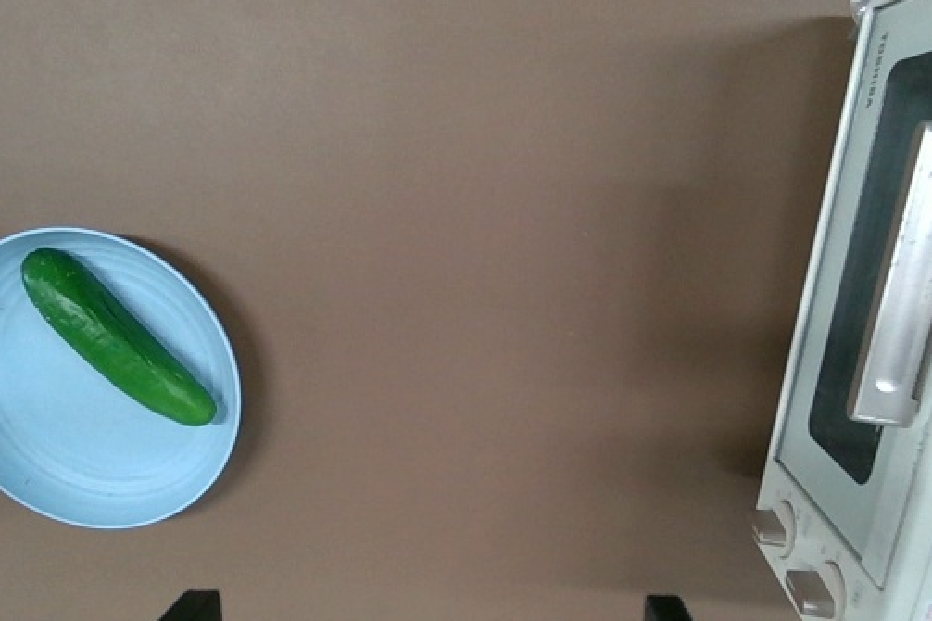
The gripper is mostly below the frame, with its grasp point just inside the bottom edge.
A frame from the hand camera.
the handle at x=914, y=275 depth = 12.2 in
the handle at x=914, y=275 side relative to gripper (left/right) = right
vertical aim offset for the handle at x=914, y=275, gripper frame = up by 2.6 in
